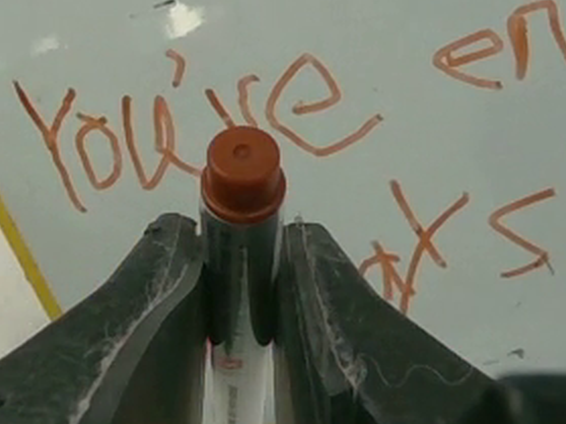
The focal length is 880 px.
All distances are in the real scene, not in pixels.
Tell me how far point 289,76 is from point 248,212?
0.18 m

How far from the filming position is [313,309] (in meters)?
0.10

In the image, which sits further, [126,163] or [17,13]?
[126,163]

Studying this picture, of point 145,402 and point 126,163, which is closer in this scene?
point 145,402

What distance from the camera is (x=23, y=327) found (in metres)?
0.47

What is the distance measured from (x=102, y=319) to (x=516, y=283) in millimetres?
242

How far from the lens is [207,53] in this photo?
0.938 feet

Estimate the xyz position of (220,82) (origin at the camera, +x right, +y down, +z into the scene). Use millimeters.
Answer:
(-21, -43, 290)

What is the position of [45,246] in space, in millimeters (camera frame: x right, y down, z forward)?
(-90, 13, 332)

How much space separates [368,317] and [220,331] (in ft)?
0.12

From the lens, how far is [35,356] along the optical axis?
8.6cm

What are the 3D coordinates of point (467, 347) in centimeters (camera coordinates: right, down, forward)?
(6.8, 4.9, 33.2)

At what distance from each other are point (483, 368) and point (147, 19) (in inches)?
6.97

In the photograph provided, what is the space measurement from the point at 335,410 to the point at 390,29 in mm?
218

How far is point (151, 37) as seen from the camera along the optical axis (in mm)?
286

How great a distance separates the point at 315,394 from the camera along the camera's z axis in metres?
0.08

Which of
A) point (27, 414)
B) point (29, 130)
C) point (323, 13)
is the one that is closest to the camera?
point (27, 414)

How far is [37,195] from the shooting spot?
322 mm

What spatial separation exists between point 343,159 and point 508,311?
0.273 feet

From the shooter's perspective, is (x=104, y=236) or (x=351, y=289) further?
(x=104, y=236)

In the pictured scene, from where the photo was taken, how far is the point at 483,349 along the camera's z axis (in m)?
0.33

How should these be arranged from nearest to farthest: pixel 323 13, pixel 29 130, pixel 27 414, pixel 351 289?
pixel 27 414 → pixel 351 289 → pixel 323 13 → pixel 29 130

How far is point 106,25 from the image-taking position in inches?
11.25
